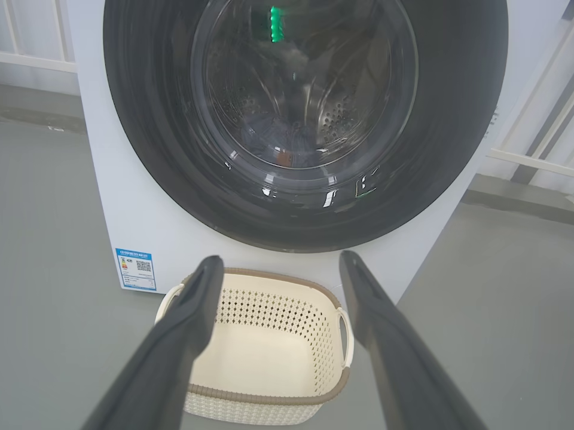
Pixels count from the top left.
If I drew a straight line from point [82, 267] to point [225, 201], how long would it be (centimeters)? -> Around 42.9 cm, point to point.
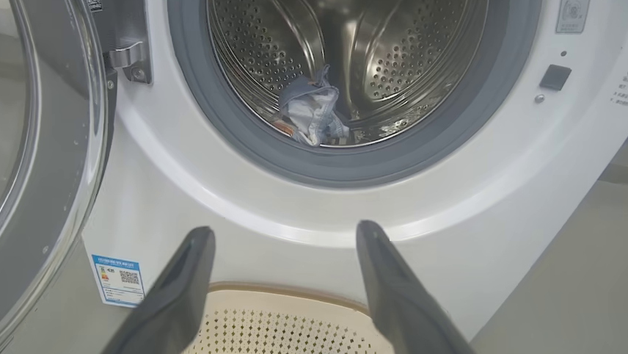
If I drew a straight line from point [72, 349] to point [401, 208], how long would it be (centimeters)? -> Around 48.2 cm, point to point.
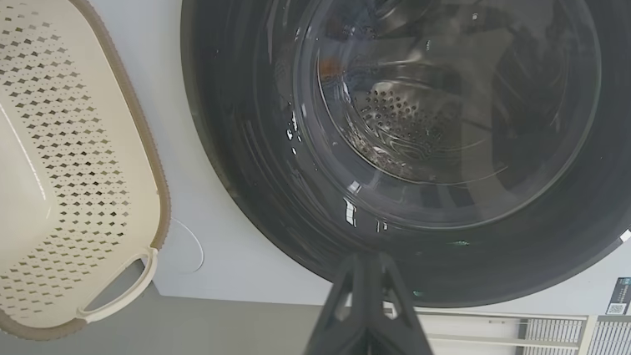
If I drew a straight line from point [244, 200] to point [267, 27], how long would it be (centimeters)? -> Around 17.3 cm, point to point.
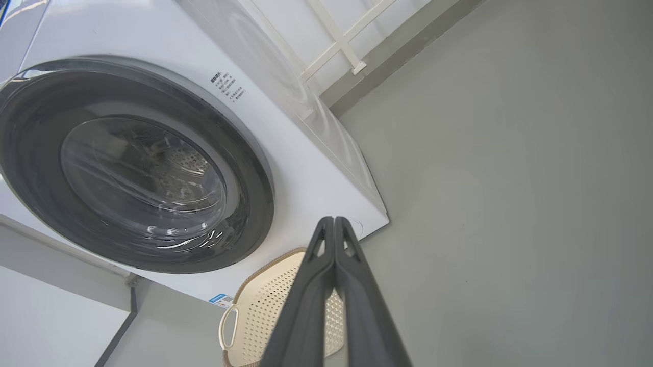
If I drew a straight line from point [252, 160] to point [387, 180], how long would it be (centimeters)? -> Around 42.6 cm, point to point.
